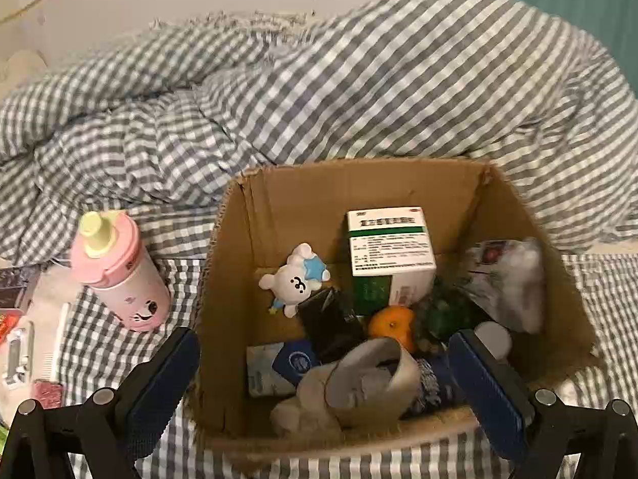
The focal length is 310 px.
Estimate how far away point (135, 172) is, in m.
0.312
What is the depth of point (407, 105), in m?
0.275
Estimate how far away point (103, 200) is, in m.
0.374
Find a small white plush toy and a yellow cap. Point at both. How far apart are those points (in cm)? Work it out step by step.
Small white plush toy: at (297, 279), depth ≈ 31.7 cm
Yellow cap: at (100, 235), depth ≈ 23.9 cm
Offset in the image plane ≈ 18.8 cm
Depth offset = 31.7 − 23.9 = 7.8 cm
Straight-line distance = √(offset in the image plane² + depth offset²) = √(18.8² + 7.8²) = 20.4 cm
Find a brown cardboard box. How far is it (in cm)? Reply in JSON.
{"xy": [274, 208], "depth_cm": 30.4}
